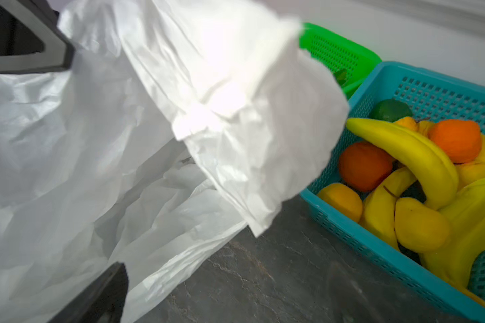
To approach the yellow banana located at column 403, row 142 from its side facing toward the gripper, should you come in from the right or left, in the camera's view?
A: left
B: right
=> A
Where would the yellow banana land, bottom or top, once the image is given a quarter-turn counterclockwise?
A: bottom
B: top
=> B
